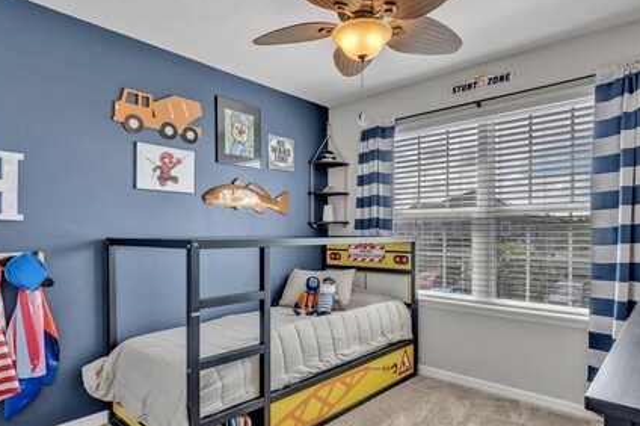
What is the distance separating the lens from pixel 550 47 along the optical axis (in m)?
2.60

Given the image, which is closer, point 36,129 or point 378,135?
point 36,129

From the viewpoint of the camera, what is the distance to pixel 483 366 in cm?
279

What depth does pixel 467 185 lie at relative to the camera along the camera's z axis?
3.03 meters

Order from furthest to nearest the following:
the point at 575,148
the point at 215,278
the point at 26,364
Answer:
the point at 215,278 > the point at 575,148 > the point at 26,364

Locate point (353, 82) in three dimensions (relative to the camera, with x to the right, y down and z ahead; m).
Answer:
(0.29, -1.04, 3.34)

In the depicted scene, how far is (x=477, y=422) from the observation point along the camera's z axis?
229 cm

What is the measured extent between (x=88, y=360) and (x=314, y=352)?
1.34m

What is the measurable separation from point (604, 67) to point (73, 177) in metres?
3.16

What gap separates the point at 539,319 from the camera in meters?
2.52

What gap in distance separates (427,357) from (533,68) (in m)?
2.21

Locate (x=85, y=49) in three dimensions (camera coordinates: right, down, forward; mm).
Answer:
(-1342, -932, 2492)

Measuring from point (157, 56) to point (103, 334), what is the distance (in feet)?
5.91

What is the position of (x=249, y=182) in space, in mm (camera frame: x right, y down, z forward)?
(-552, -236, 3325)

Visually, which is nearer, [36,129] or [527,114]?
[36,129]

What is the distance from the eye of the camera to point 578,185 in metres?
2.48

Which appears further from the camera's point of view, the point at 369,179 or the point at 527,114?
the point at 369,179

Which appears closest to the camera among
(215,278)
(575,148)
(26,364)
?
(26,364)

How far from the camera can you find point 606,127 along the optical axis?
90.6 inches

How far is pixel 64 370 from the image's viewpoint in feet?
7.62

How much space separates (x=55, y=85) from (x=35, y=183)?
56cm

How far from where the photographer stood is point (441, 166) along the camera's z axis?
3189mm

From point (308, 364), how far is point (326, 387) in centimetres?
21
